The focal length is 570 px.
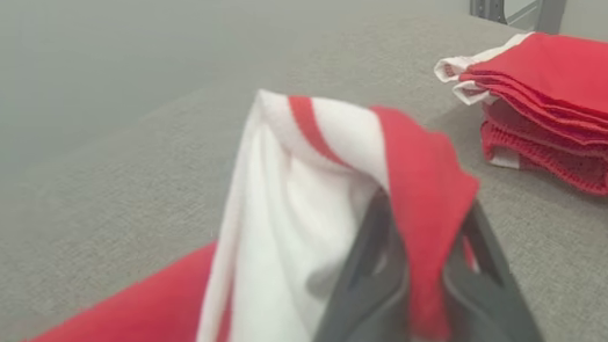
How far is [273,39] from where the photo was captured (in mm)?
820

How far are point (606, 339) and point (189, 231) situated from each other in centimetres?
21.2

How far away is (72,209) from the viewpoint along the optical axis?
13.53 inches

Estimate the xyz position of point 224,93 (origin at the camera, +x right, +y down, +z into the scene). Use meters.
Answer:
(-0.058, -0.059, 0.459)

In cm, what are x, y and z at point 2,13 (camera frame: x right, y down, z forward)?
(-28.2, -15.1, 60.7)

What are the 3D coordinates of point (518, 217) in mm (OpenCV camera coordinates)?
(116, 26, 297)

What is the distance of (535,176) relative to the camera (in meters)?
0.324

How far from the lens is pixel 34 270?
0.993 ft

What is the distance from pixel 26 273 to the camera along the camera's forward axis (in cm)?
30.2

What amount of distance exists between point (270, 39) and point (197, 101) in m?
0.397

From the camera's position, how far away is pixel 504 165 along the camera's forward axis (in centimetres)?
33.2

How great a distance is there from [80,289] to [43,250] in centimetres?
4.2

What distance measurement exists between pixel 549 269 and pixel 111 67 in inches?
22.43

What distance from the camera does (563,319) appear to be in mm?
244

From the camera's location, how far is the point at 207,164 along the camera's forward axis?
0.368 meters

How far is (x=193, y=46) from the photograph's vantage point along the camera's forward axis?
2.474 feet

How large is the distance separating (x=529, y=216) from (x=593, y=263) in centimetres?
4.4
